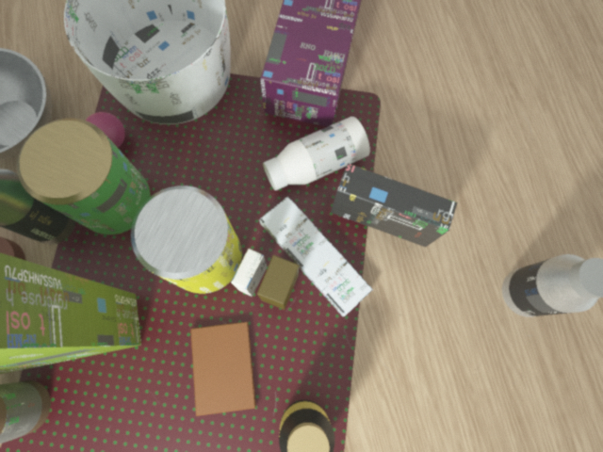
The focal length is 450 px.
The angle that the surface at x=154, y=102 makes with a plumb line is 4°.
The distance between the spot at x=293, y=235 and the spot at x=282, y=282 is 7.2 cm.
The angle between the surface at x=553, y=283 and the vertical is 27°.
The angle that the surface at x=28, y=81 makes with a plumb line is 41°.
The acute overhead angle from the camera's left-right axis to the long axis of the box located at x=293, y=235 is 49°.
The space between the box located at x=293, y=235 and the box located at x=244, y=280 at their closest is 2.4 cm.
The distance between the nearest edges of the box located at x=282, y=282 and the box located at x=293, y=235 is 0.6 cm.
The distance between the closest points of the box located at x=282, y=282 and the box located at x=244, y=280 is 0.8 cm.
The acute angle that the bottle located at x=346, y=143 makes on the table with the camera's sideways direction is 26°.
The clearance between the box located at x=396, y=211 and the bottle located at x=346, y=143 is 1.4 cm.
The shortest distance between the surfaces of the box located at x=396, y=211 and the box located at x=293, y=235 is 2.5 cm.
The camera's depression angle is 76°.
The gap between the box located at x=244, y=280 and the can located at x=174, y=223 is 1.0 cm.
